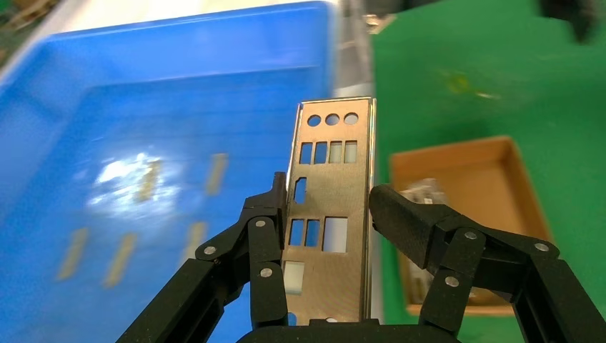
How far is pixel (18, 306) from me, looking through this camera (cm)? Number only.
Answer: 26.7
What depth would a depth sensor at the camera report for pixel (406, 294) (cm)? Number only.
Answer: 44.9
From where the camera is, is pixel (160, 320) the more distant one compared to pixel (254, 35)?
Answer: no
Taking pixel (111, 206) as the closer one, how much farther is pixel (29, 116) (cm)? Number only.
Answer: 4.6
Looking at this photo, what's the depth of pixel (203, 162) (cm)? Number only.
Answer: 30.9
